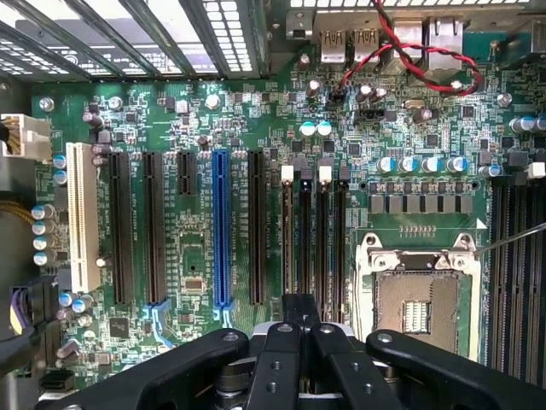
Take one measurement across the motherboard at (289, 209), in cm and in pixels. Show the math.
Actual size ≈ 29.3 cm
Endpoints: (39, 220), (534, 200)
Apparent size = √((534 - 39)² + (220 - 200)²) = 495 px
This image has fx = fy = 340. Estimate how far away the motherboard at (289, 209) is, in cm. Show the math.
Distance = focal length × actual size / apparent size = 340 × 29.3 / 495 = 20.1 cm
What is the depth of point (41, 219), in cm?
20.0
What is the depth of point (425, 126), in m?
0.197
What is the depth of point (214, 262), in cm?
19.6
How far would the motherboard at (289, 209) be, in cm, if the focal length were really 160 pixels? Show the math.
Distance = focal length × actual size / apparent size = 160 × 29.3 / 495 = 9.5 cm
